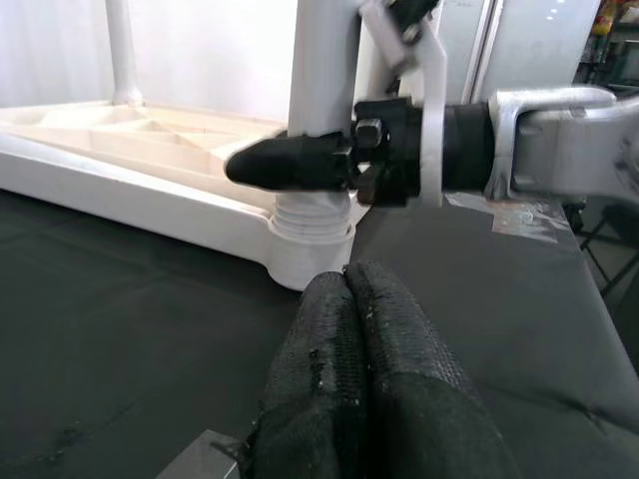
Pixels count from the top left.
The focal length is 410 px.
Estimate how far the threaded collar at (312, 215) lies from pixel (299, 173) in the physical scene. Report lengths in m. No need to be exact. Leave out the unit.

0.03

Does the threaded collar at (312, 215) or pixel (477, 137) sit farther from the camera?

threaded collar at (312, 215)

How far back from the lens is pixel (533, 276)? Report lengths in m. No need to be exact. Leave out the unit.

0.33

